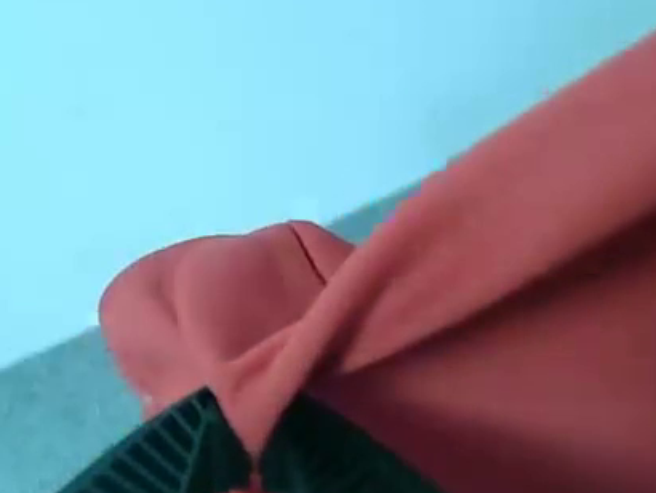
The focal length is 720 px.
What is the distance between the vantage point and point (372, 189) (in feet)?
1.993

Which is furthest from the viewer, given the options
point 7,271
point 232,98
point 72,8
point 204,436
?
point 7,271

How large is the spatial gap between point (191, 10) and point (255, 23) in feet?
0.146

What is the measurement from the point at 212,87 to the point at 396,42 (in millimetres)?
137

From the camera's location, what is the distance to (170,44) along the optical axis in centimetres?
50.6

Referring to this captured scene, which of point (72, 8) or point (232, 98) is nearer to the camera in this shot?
point (72, 8)

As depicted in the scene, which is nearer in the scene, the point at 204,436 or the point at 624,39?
the point at 204,436

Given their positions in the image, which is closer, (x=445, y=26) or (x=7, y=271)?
(x=445, y=26)

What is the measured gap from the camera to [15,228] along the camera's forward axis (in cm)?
57.6

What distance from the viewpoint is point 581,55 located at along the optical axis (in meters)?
0.560

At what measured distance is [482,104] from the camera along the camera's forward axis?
0.573 meters

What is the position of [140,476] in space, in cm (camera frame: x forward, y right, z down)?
(10.0, -2.7, 3.3)

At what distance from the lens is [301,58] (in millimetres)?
528

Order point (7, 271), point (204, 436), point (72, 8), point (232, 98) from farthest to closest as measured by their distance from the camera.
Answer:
1. point (7, 271)
2. point (232, 98)
3. point (72, 8)
4. point (204, 436)

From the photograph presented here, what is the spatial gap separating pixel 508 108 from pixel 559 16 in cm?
7.4

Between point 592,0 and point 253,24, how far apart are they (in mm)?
242

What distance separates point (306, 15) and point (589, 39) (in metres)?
0.212

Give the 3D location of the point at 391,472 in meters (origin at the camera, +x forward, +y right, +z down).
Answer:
(0.104, 0.009, 0.033)

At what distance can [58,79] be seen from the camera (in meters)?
0.508

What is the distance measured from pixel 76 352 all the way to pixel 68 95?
0.247m

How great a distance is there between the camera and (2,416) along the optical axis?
2.048ft

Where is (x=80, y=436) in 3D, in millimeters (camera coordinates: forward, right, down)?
(566, -198, 152)

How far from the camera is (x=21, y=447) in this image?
585 millimetres
